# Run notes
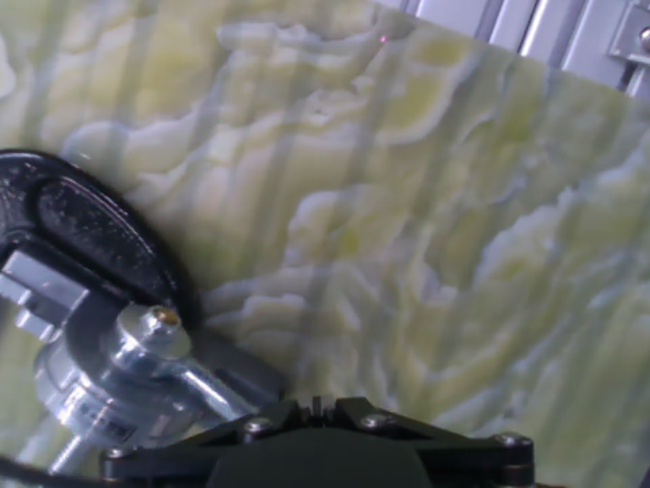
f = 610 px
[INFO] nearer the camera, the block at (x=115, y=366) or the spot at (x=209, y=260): the block at (x=115, y=366)
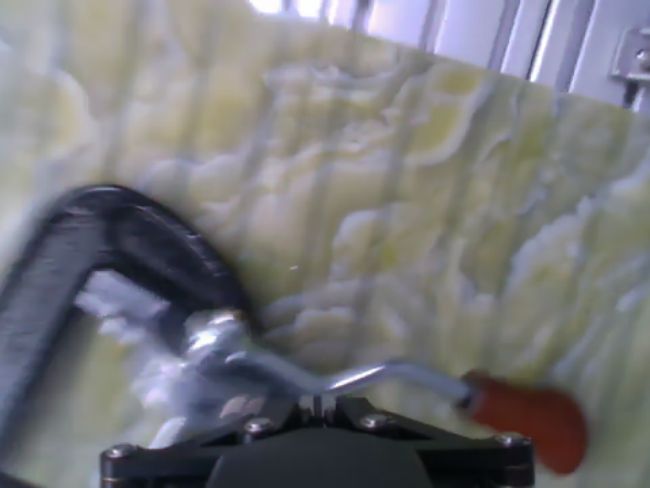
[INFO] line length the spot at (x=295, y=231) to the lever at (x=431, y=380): 0.132 m
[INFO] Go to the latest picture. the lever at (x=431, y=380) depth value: 0.398 m
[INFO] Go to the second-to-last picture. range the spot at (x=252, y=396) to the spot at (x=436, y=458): 0.200 m
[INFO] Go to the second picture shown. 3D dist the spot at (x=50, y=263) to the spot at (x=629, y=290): 0.384 m
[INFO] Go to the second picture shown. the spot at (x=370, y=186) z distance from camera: 0.409 m
